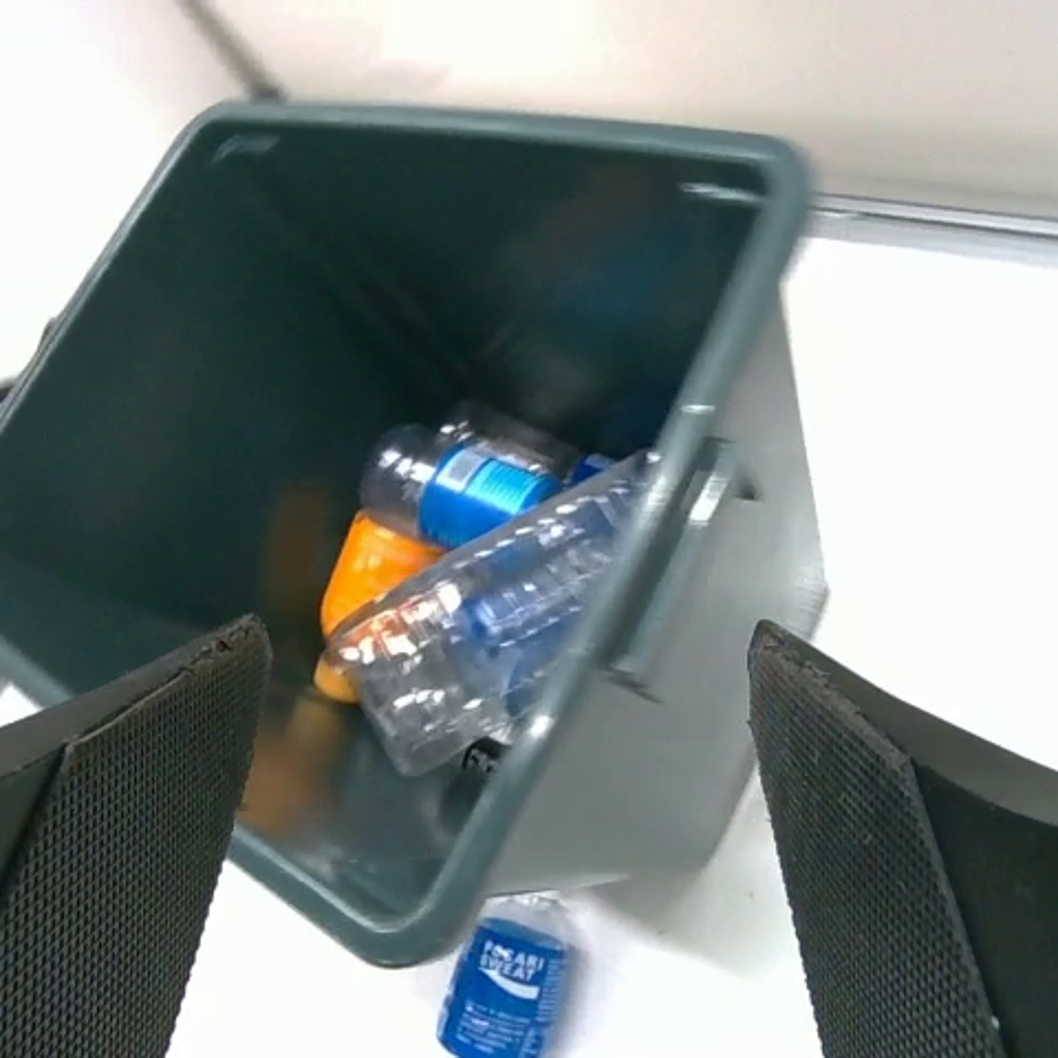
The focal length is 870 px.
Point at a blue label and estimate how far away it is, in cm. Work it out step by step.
Pixel: (505, 997)
Endpoints: (456, 979), (559, 1012)
Size in the image = √((559 − 456)² + (1012 − 979)²) = 108 px
Physical size ≈ 6.3 cm
Depth = focal length × physical size ÷ size in the image = 870 × 6.3 ÷ 108 = 50.8 cm
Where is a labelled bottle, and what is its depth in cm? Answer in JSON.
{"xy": [441, 490], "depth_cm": 49.1}
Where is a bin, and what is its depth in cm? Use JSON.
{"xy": [325, 274], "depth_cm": 47.8}
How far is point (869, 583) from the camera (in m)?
0.546
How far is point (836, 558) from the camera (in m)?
0.560
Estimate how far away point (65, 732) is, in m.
0.094
